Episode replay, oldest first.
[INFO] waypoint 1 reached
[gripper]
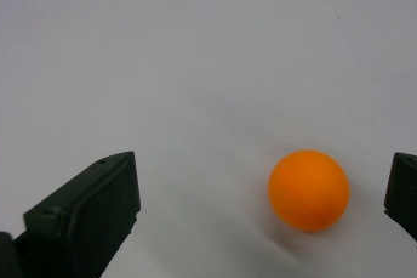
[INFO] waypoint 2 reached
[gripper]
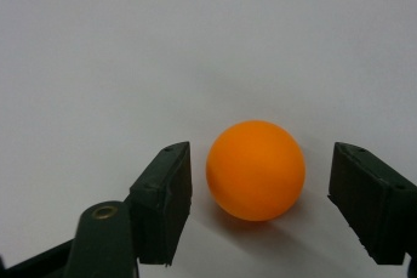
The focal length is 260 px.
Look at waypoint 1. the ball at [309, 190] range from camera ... 12 cm
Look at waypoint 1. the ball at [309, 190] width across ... 4 cm
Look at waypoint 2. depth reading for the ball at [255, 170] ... 10 cm
